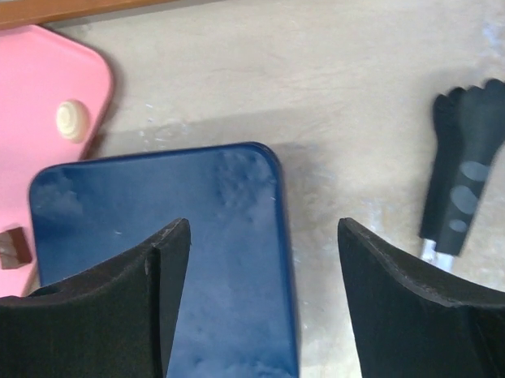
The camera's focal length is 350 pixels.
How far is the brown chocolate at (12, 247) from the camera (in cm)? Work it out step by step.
Physical span ≈ 3.5 cm
Endpoints: (7, 230), (18, 267)
Apparent span = √((18 - 7)² + (267 - 230)²) = 39 px
Distance from the camera = focal length × physical span / apparent span = 350 × 3.5 / 39 = 31.4 cm
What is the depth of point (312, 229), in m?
0.30
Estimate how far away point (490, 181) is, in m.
0.29
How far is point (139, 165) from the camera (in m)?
0.25
